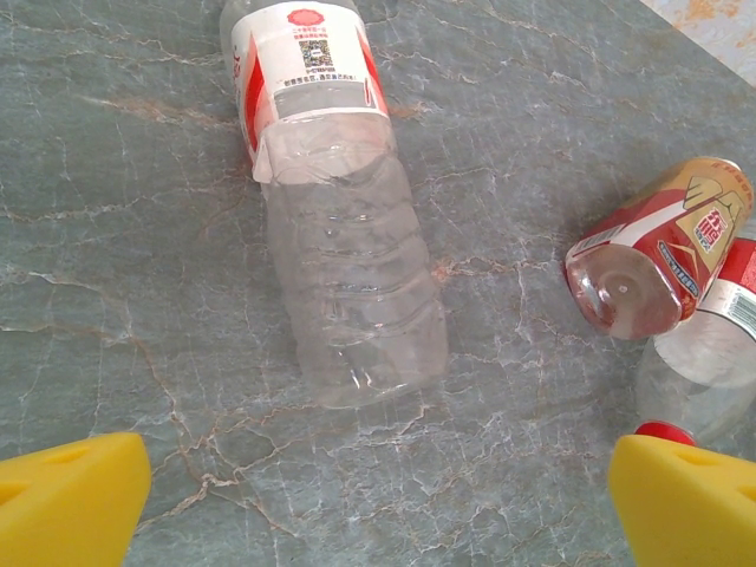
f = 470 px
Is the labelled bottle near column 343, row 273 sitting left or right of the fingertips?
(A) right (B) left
B
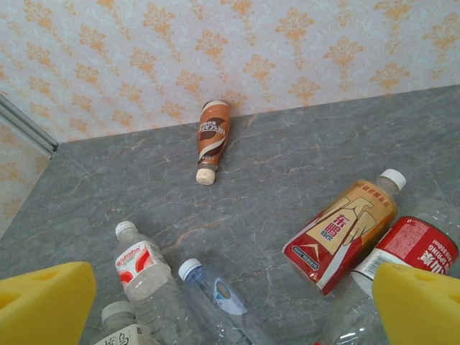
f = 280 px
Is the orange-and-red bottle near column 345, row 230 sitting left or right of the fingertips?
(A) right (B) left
A
